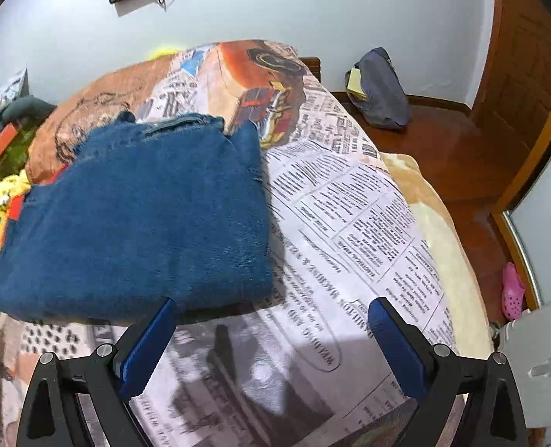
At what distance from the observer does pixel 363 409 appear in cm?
9.8

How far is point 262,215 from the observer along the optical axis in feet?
0.516

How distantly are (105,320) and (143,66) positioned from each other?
2.171 feet

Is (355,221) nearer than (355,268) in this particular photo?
No

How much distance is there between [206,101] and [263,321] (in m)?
0.381

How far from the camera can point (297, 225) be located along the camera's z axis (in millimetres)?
185

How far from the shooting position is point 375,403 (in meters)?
0.099

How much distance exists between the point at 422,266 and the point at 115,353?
0.192 meters

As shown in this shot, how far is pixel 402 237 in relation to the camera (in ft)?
0.553

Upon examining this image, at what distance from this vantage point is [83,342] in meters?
0.133

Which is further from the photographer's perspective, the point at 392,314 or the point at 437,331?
the point at 437,331

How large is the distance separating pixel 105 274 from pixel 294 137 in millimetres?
266

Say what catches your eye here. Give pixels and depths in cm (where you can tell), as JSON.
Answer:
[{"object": "folded blue denim garment", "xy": [136, 220], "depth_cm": 16.2}, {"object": "dark bag", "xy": [382, 89], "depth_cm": 100.9}, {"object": "newspaper-print bedspread", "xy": [355, 220], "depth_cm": 18.2}, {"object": "wooden door", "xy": [524, 59]}, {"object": "pink shoe", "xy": [513, 289]}]

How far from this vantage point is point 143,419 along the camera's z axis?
9.9 cm

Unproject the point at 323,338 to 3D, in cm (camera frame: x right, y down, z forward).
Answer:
(3.0, 7.0, 13.1)

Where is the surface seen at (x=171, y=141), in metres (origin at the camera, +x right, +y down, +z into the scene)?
(-0.107, -0.086, 0.217)

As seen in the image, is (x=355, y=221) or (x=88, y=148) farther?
(x=88, y=148)

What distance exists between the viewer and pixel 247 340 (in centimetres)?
13.9
